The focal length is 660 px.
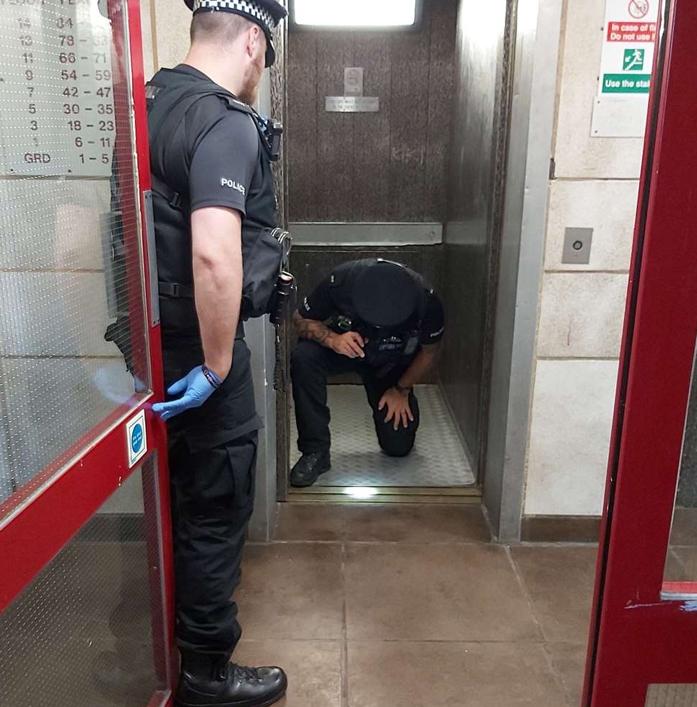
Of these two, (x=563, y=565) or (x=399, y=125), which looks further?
(x=399, y=125)

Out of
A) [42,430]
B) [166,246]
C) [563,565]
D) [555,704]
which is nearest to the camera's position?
[42,430]

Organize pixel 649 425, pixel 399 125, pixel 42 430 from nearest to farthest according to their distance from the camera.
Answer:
pixel 649 425 < pixel 42 430 < pixel 399 125

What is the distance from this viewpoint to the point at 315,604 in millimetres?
2121

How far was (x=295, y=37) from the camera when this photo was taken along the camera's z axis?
371cm

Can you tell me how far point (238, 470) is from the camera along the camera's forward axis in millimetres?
1546

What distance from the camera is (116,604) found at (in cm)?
140

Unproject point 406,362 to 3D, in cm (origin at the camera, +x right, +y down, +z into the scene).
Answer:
(28, 4, 321)

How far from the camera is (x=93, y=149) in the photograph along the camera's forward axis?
1200mm

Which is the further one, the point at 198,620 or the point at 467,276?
the point at 467,276

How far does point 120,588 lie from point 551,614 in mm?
1351

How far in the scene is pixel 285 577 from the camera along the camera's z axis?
2253 millimetres

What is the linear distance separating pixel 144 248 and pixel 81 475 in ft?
1.53

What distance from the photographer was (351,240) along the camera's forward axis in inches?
157

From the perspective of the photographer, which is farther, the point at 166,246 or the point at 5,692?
the point at 166,246

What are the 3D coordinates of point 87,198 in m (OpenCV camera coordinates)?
(-0.48, -0.28, 1.20)

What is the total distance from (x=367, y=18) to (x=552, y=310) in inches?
92.6

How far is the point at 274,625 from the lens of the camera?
2028 mm

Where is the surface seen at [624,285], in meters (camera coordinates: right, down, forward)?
(0.92, -0.23, 2.21)

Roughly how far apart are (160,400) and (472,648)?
3.89ft

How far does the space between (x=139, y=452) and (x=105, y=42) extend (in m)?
0.77

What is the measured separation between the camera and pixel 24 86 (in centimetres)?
99

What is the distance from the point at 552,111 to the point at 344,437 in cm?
189
